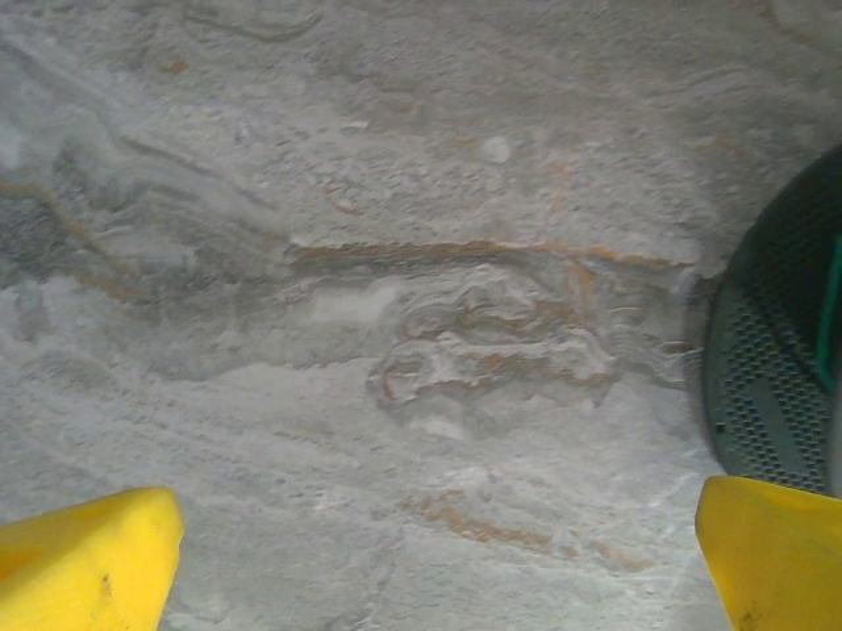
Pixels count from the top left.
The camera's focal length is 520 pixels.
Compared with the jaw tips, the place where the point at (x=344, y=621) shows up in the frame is lower.
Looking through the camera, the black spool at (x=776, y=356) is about 0.224m away.
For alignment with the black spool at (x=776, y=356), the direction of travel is right.
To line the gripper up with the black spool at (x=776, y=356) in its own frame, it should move 0.150m right and 0.041m down.
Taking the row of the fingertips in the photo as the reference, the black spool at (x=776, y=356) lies above it.
